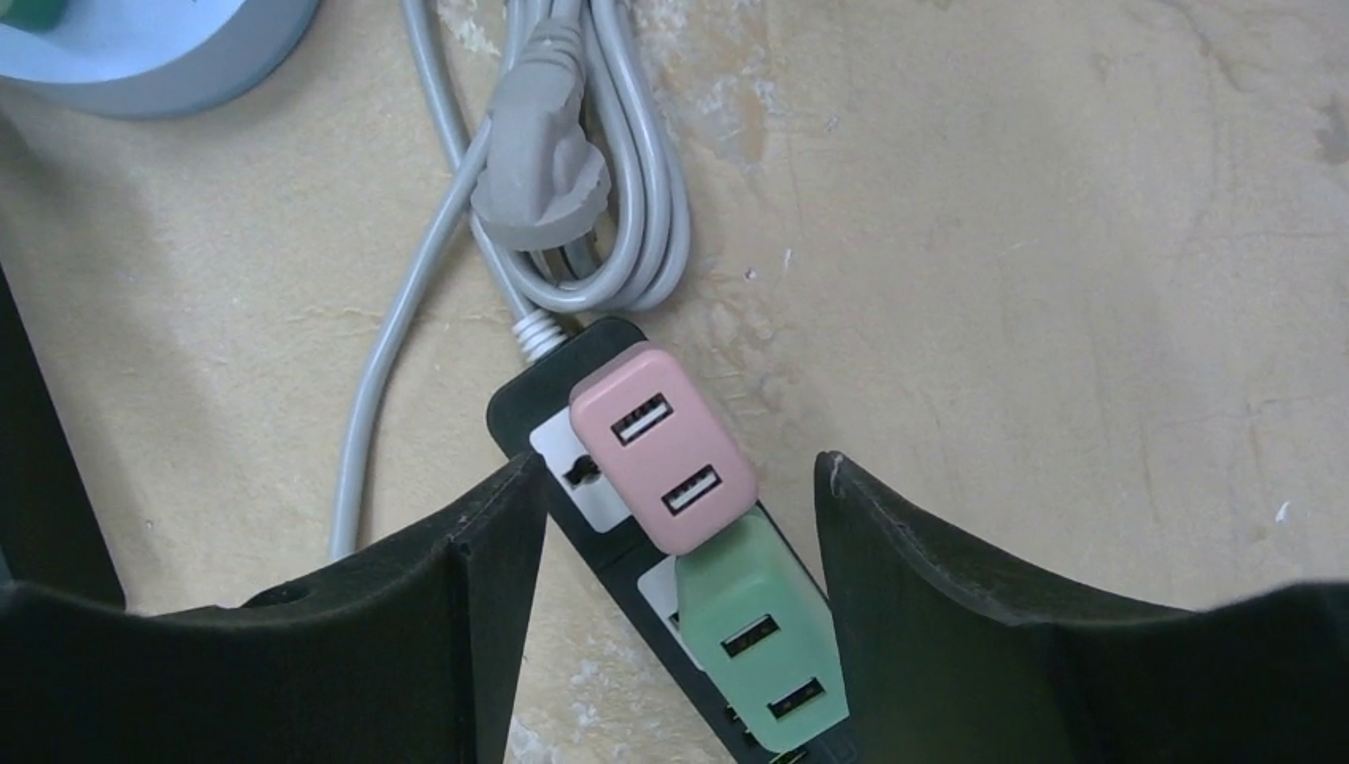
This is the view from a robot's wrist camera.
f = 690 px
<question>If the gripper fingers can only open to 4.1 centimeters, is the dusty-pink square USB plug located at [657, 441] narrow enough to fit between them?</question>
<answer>yes</answer>
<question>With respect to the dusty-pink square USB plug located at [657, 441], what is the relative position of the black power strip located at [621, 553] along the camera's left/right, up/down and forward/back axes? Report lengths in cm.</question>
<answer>left 1.2, down 3.4, forward 4.7</answer>
